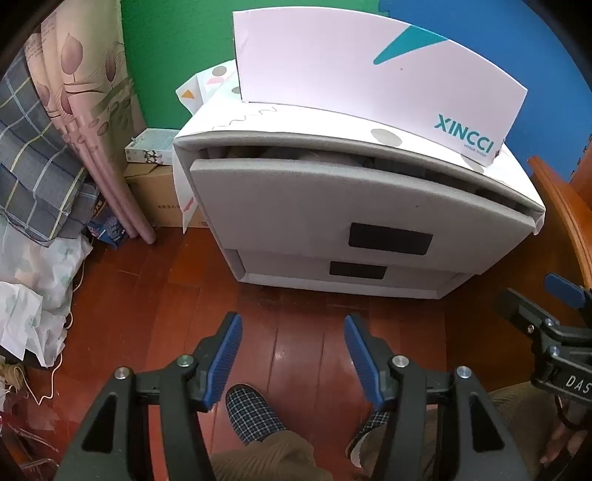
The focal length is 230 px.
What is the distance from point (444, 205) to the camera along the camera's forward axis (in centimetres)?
19.3

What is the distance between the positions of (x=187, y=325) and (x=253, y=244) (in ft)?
1.263

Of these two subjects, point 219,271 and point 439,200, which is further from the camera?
point 219,271

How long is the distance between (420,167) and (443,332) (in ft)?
1.831

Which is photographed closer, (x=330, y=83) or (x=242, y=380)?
(x=330, y=83)

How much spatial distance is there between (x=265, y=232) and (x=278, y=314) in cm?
33.5

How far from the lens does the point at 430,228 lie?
22.7 centimetres

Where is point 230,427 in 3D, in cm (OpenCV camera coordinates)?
(-14.9, 41.5, 41.2)

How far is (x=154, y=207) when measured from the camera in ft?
1.955

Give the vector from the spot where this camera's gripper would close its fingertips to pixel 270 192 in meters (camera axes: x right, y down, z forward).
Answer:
(-0.021, -0.095, 0.085)

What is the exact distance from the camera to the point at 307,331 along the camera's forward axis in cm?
54.2

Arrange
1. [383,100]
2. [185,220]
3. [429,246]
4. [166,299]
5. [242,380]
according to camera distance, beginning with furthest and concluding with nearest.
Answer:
[166,299] → [242,380] → [185,220] → [429,246] → [383,100]

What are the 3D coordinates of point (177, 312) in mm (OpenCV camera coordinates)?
(-316, 161, 555)

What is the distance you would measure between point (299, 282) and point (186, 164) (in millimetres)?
333

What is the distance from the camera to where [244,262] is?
437mm

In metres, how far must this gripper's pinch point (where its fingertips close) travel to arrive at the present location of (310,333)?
0.441

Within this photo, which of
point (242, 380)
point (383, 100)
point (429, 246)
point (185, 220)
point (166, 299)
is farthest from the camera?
point (166, 299)

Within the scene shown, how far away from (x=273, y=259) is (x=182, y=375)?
0.348m

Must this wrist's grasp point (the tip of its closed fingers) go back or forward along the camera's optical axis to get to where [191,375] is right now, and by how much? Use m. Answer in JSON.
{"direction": "back", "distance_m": 0.063}

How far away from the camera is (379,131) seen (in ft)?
0.603

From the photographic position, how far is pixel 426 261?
0.291 meters

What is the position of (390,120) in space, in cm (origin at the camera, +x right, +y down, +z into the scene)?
(9.7, -13.3, 18.3)

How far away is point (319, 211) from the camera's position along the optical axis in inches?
9.13

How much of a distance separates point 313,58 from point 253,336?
55.4cm

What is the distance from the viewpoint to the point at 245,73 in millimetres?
180

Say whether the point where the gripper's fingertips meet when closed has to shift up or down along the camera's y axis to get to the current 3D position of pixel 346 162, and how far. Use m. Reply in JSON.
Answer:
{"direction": "up", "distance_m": 0.121}

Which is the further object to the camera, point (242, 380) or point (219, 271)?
point (219, 271)
